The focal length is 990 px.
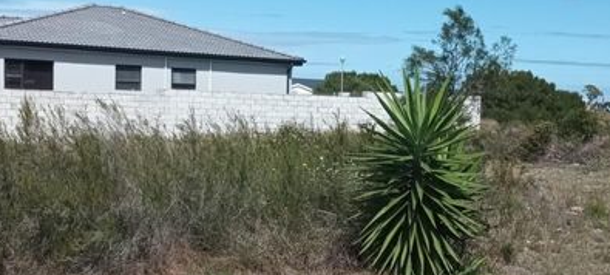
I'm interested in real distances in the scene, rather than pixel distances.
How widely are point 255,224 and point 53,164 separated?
163 centimetres

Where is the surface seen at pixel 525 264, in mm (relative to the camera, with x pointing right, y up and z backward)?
(2134, -1233, -9428)

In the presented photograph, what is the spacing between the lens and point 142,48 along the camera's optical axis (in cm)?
3893

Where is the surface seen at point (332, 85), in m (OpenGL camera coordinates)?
(1.71, 3.13, -60.48)

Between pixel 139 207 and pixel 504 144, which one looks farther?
pixel 504 144

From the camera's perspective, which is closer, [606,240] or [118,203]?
[118,203]

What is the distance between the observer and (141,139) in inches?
353

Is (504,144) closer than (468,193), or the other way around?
(468,193)

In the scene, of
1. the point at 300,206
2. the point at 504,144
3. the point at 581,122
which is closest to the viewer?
the point at 300,206

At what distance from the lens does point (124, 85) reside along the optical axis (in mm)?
39018

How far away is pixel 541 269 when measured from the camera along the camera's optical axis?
9.28 meters

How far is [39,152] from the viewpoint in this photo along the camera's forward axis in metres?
8.06

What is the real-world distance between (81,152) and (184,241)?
1.09m

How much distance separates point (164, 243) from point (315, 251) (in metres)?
1.22

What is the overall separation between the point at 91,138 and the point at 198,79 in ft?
105

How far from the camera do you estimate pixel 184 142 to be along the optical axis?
9.24m

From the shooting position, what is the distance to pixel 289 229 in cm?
830

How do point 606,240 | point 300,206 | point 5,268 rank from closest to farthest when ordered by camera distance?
point 5,268
point 300,206
point 606,240

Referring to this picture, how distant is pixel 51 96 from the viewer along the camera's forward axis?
79.3ft

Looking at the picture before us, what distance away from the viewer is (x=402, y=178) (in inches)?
306

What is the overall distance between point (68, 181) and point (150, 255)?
2.69 feet

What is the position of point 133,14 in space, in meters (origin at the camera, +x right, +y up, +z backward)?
(-7.11, 5.12, -42.81)

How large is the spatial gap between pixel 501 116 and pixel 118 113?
99.4 ft
